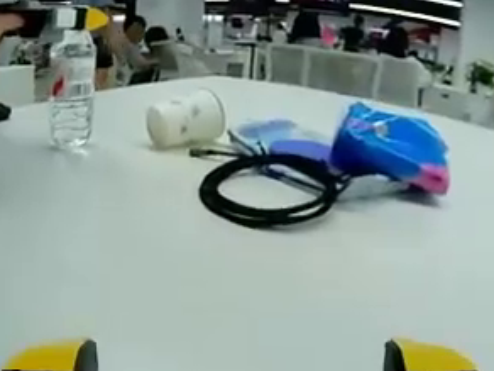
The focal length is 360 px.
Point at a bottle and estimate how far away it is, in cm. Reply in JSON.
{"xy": [75, 53], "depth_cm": 37.4}
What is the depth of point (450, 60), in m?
4.819
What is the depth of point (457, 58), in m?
4.690
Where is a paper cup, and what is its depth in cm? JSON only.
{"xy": [192, 119], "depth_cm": 43.9}
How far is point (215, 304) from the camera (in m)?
0.196
